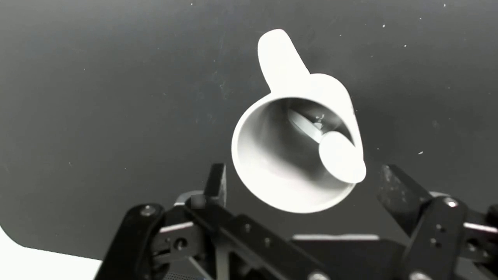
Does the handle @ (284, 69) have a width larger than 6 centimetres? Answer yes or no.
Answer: no
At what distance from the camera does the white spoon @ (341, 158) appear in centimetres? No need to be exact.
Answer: 18
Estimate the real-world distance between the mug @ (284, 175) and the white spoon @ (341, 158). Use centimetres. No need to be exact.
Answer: 6
